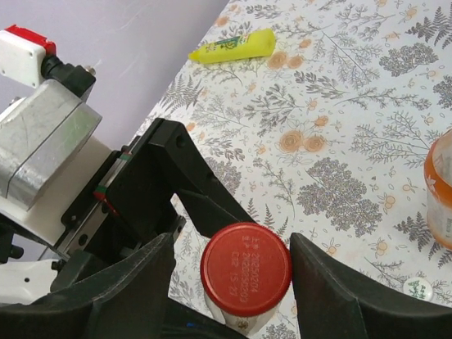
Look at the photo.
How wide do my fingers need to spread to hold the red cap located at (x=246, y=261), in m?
0.038 meters
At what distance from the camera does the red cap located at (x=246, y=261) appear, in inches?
5.3 inches
